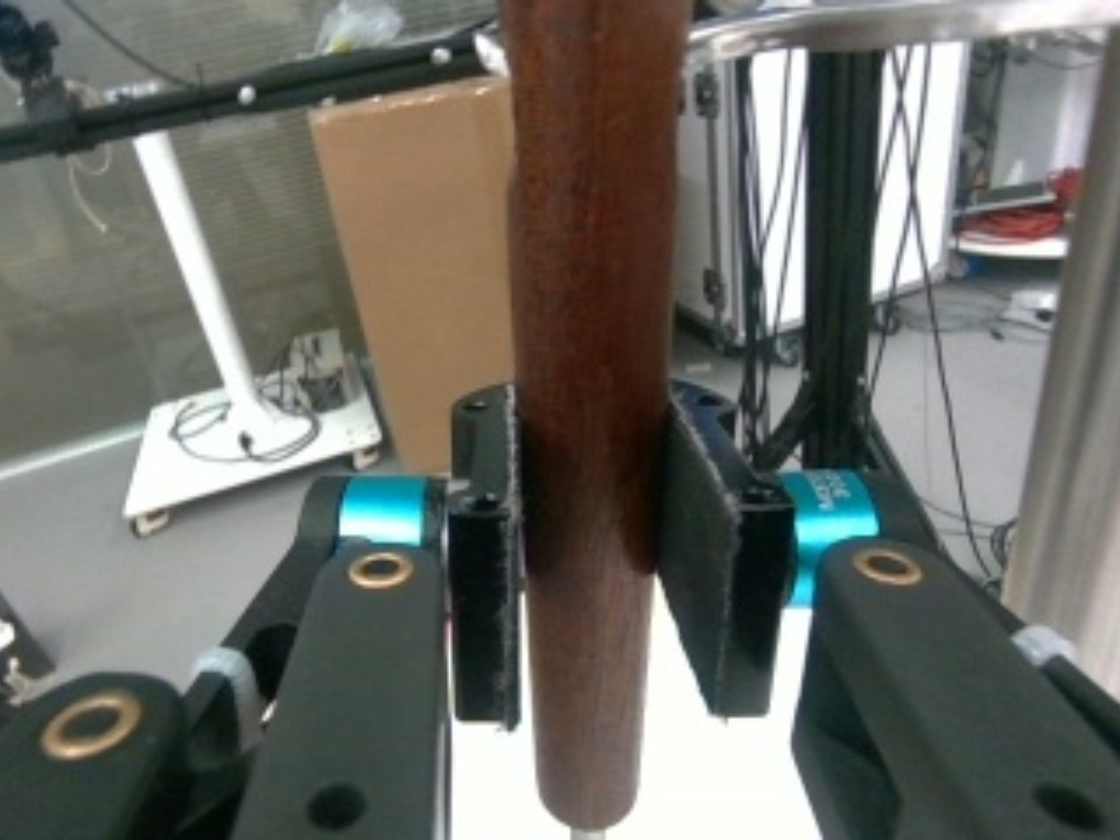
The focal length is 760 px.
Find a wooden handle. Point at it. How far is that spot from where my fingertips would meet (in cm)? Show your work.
Where the fingertips would meet: pixel (566, 463), depth ≈ 11.2 cm
Wooden handle: pixel (607, 425), depth ≈ 9.3 cm
Forward = object depth − fingertip depth = 9.3 − 11.2 = -1.9 cm
Right of the fingertips ≈ 0.3 cm
Down from the fingertips ≈ -0.6 cm
Straight-line distance = √(forward² + right² + down²) = √((-1.9)² + 0.3² + (-0.6)²) = 2.0 cm
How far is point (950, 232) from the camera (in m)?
2.511
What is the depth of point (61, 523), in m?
2.089
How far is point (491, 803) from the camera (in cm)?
43.2
